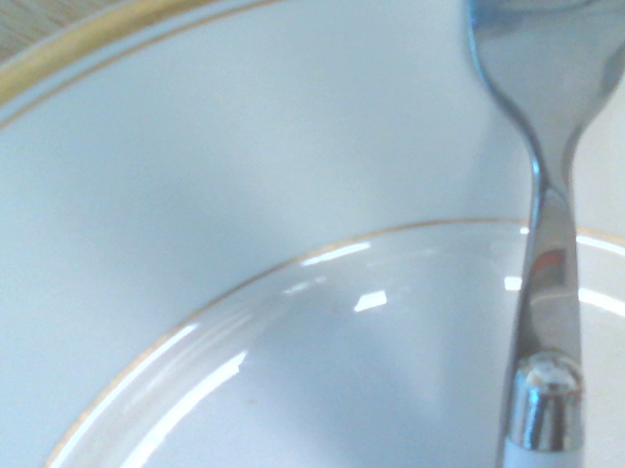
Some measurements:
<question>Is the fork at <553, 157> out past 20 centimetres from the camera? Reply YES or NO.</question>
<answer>NO.</answer>
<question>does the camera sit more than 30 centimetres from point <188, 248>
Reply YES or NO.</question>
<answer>NO.</answer>
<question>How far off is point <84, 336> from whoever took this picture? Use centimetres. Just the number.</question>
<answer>13.2</answer>
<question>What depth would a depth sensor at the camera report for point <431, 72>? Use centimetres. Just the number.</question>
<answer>13.3</answer>
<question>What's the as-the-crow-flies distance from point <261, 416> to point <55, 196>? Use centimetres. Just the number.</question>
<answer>5.3</answer>
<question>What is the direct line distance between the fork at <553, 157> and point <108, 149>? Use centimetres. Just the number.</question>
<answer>7.6</answer>
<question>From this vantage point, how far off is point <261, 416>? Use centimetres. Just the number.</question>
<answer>14.3</answer>
